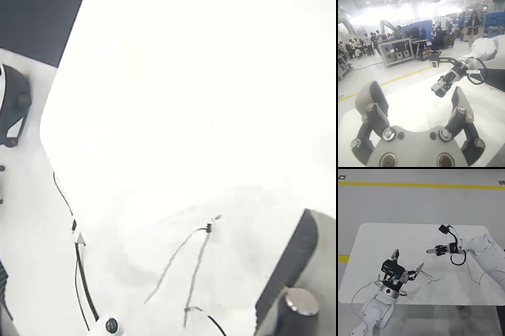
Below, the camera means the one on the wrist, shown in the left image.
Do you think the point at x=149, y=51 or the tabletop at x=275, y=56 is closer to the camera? the tabletop at x=275, y=56
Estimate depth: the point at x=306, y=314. 2.9 inches
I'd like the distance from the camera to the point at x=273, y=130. 10.3 inches
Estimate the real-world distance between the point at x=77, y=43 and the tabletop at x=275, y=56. 15.2 inches
